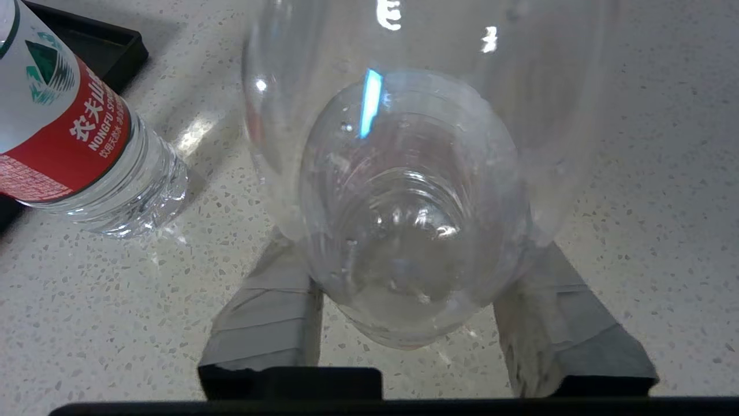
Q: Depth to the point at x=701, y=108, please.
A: About 237 millimeters
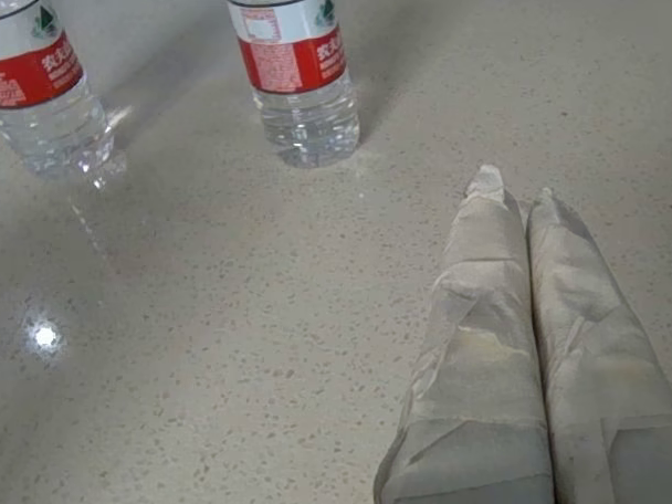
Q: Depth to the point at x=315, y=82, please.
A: About 449 millimeters
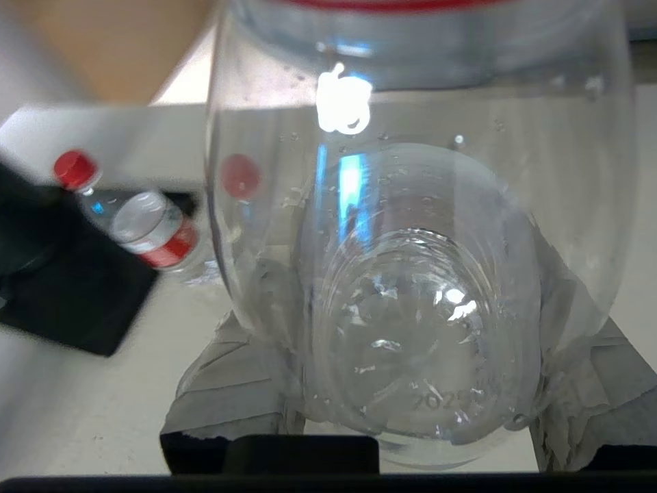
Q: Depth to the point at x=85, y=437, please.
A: About 504 millimeters
